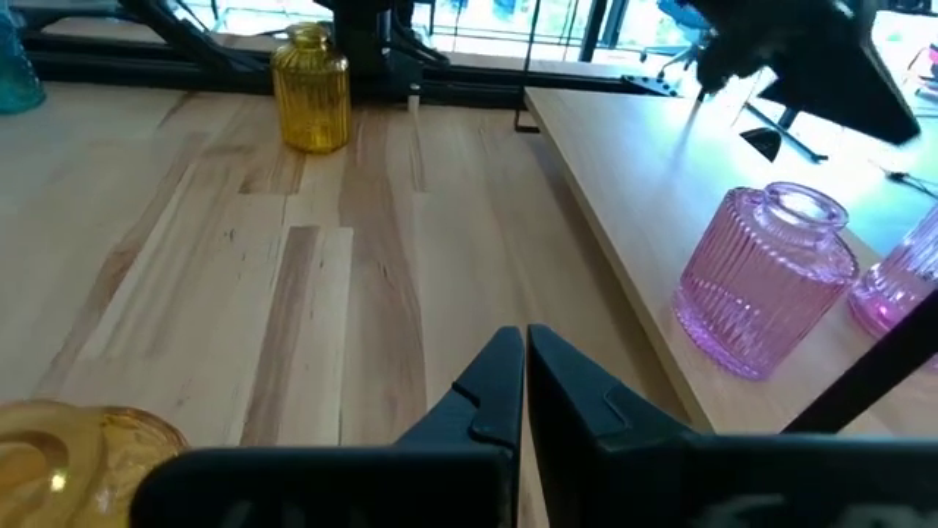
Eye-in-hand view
Input: will need to grip the ribbed pink vase @ column 770, row 272, how wide is it
Output: I'd say 0.061m.
